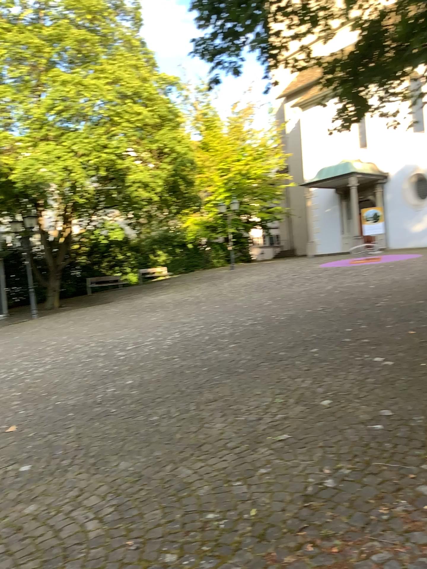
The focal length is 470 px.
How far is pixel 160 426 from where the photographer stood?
3850 mm

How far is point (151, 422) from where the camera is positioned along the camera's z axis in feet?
13.1

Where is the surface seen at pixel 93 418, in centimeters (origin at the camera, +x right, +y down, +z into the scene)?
(-108, 127, 429)

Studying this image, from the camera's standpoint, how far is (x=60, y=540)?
8.06 ft

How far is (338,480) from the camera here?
2594 mm

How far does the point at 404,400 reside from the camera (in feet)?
12.0

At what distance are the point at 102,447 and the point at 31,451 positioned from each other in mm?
614

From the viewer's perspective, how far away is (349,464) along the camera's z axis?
2746mm

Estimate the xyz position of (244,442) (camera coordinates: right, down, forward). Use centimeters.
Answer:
(22, 115, 330)

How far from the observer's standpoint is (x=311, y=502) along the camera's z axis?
2.42 m

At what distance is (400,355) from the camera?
4.92 metres

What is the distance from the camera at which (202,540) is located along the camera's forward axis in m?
2.23

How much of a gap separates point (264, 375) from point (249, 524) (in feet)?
8.46

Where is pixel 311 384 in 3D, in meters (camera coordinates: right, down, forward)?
(0.91, 0.98, 4.36)

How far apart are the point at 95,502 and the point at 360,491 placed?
1516mm
